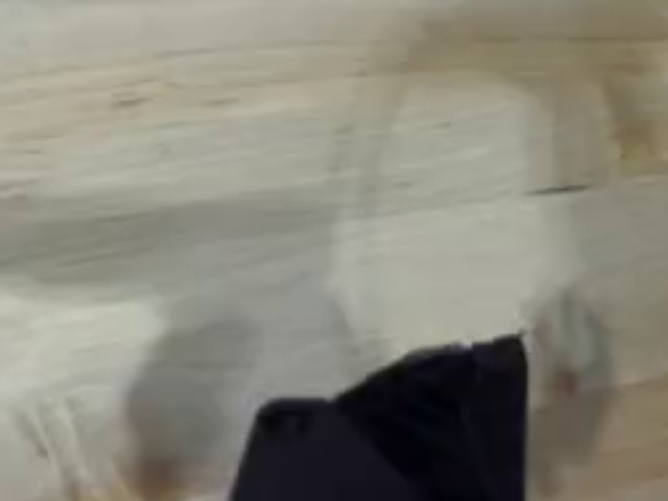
> I'd like the distance from the camera to the spot at x=271, y=216.
Options: 171.4 cm | 81.1 cm | 38.4 cm
38.4 cm
> What's the length of the vector from the spot at x=200, y=223 to the spot at x=483, y=173?
Options: 7.4 cm | 11.8 cm | 18.6 cm
11.8 cm
> If I'm looking through this camera, how far away is the spot at x=208, y=401?
Options: 64.9 cm | 198.5 cm | 113.5 cm | 37.1 cm
37.1 cm
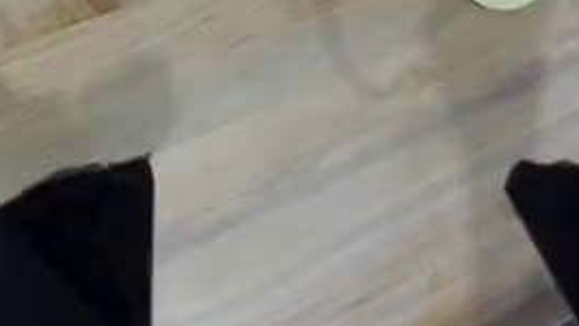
> I'd like the distance from the camera to the spot at x=456, y=247.
Options: 61.9 cm | 32.2 cm
61.9 cm
> What's the length of the vector from the spot at x=33, y=87 to the spot at x=523, y=147?
Options: 97.2 cm | 154.8 cm | 38.3 cm | 61.1 cm
38.3 cm
> If I'm looking through this camera, how far away is the spot at x=508, y=78?
Options: 29.4 cm | 6.6 cm | 13.9 cm | 62.1 cm
62.1 cm
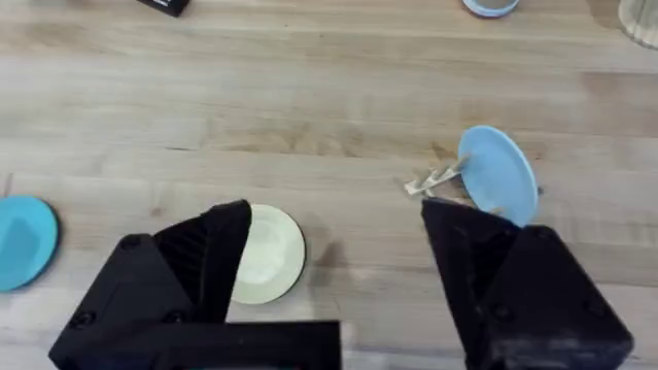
> I'd like the distance from the camera to the spot at x=357, y=315.
Options: 29.7 cm | 42.5 cm
42.5 cm
> What's the length of the vector from the spot at x=638, y=108 to the spot at x=357, y=315?
Options: 44.3 cm | 23.0 cm
44.3 cm
> If I'm looking through this camera, how far away is the spot at x=604, y=163?
Options: 45.9 cm | 80.8 cm
45.9 cm
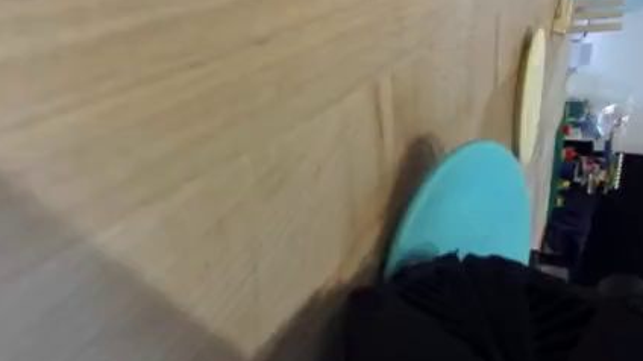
> I'd like the distance from the camera to the spot at x=328, y=290.
Options: 32.3 cm | 69.1 cm | 15.1 cm | 147.7 cm
15.1 cm
> What's the length of the vector from the spot at x=448, y=73 to the spot at x=279, y=34?
Options: 27.3 cm | 14.4 cm
14.4 cm
> If I'm looking through this camera, how far away is the spot at x=448, y=73?
Options: 24.4 cm | 15.3 cm
24.4 cm
